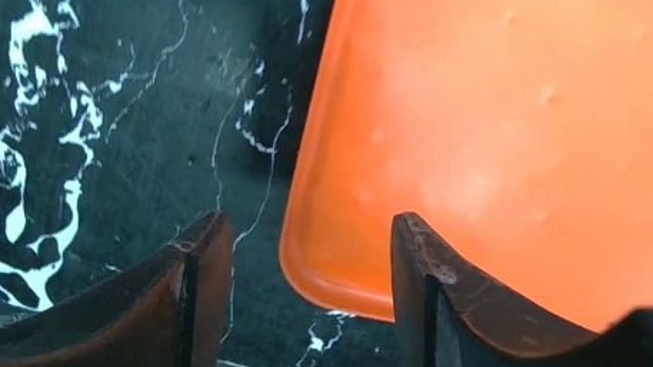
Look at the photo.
Please say if the orange compartmented box at column 636, row 47 is on the left or right of the tool. Right
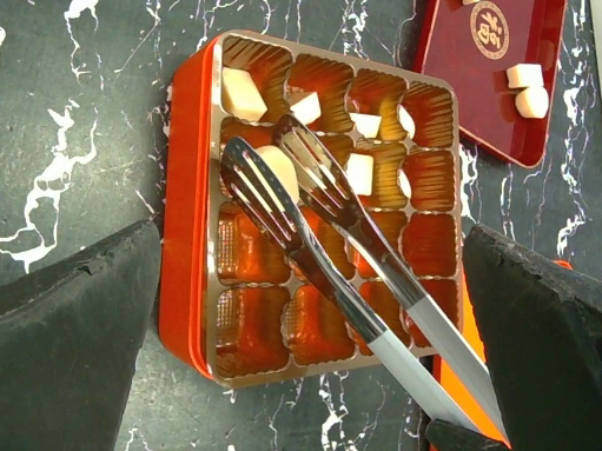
Please say if the orange compartmented box at column 249, row 323 is on the left or right of the tool. Left
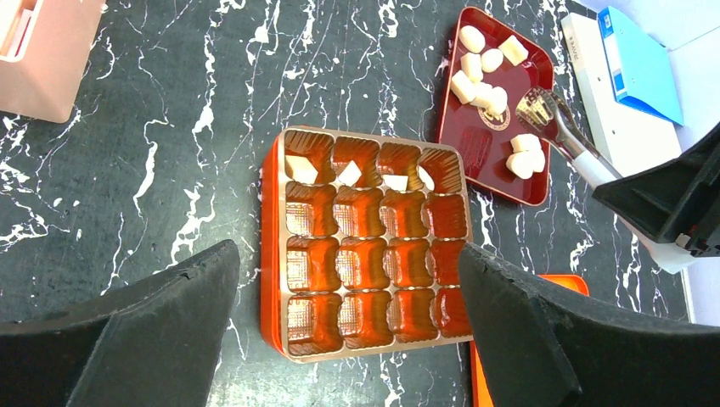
Please say if the orange compartmented box at column 363, row 241 is on the left or right of the tool. Right
